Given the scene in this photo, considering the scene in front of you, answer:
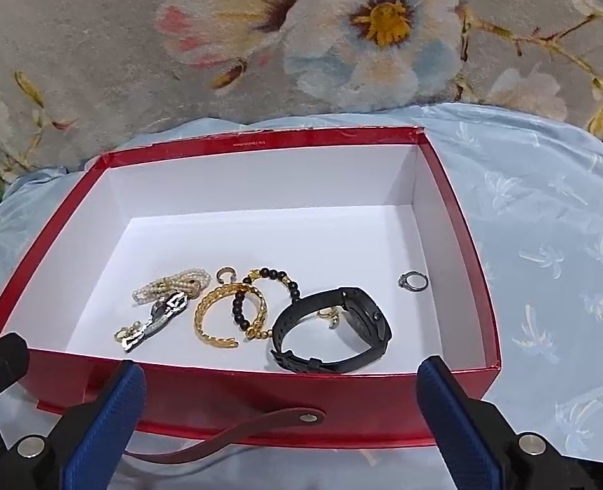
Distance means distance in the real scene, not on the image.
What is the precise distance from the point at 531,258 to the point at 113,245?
431 millimetres

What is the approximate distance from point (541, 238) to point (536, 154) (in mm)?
119

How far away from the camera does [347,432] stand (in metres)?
0.220

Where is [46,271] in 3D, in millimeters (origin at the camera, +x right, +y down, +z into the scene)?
(-216, 20, 284)

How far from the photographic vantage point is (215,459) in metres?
0.227

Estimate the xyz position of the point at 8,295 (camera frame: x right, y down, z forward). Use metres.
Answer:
(-0.221, 0.036, 0.236)

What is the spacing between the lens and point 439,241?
30.0 cm

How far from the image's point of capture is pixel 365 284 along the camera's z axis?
1.079ft

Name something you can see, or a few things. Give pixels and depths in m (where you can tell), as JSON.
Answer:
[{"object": "black watch", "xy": [337, 328], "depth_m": 0.298}, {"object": "small ring", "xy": [413, 281]}, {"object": "gold bangle", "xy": [218, 321]}, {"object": "red strap handle", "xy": [227, 436], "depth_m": 0.188}, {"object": "black bead bracelet", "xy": [265, 290]}]

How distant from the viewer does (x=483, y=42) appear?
402 millimetres

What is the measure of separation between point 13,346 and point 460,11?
1.634ft

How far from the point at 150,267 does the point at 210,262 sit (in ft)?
0.204

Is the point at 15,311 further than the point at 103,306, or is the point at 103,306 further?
the point at 103,306

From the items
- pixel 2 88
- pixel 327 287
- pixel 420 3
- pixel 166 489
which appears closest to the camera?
pixel 166 489

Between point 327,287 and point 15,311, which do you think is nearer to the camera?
point 15,311

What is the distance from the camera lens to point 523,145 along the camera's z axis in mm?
411

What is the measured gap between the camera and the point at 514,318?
0.290 m

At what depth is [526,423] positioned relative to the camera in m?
0.221
